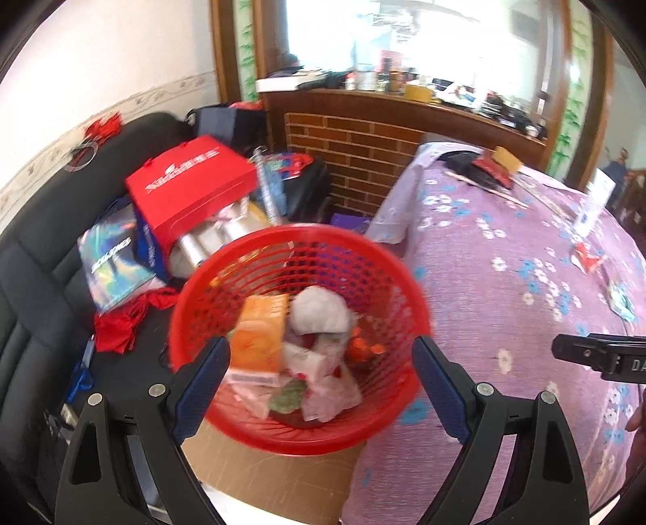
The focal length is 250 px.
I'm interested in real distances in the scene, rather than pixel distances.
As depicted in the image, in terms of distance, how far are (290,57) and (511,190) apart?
1.11 meters

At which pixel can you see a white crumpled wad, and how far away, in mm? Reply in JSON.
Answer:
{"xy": [321, 311], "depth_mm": 249}

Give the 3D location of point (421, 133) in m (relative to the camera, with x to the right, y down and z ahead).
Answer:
(0.359, -0.485, 0.744)

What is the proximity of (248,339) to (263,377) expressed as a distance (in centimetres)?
4.0

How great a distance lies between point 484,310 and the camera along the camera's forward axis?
0.22 m

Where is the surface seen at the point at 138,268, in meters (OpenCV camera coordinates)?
(-0.496, -0.002, 0.541)

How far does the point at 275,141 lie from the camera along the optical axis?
1067 mm

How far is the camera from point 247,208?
70.0 cm

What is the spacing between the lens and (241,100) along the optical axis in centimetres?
106.4

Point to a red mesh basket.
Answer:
[299, 424]

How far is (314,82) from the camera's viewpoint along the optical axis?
2.528 ft

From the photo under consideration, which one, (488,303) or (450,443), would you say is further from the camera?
(488,303)

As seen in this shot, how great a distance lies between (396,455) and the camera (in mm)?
139

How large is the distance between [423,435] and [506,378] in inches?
3.93

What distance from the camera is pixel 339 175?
1.03 metres

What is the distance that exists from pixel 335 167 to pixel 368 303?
882 millimetres

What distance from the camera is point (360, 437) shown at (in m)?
0.12

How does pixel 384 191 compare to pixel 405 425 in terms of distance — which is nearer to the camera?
pixel 405 425

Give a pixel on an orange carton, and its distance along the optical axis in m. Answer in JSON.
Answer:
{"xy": [261, 335], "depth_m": 0.213}

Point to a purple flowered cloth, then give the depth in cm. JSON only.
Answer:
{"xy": [505, 307], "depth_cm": 21.8}

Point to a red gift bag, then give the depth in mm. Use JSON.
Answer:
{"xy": [194, 190], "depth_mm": 601}

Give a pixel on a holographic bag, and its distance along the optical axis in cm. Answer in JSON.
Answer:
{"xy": [113, 263], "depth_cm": 51.7}
